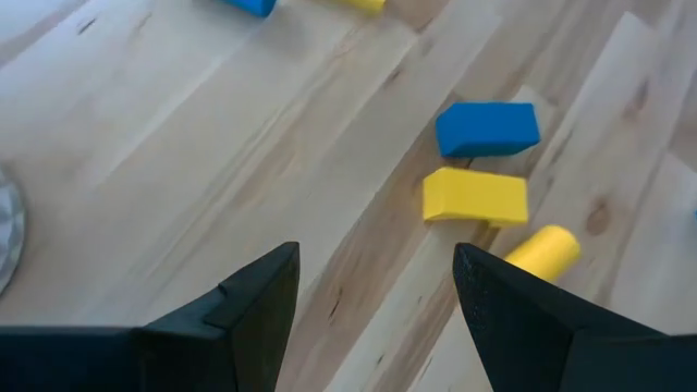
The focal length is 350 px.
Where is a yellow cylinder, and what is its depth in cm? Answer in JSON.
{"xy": [541, 253], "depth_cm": 22.5}
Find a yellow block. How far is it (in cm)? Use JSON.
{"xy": [475, 197], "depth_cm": 21.9}
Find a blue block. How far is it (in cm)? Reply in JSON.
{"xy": [487, 126], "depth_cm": 23.0}
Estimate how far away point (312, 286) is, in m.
0.214
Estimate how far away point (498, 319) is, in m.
0.083
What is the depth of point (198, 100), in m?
0.221
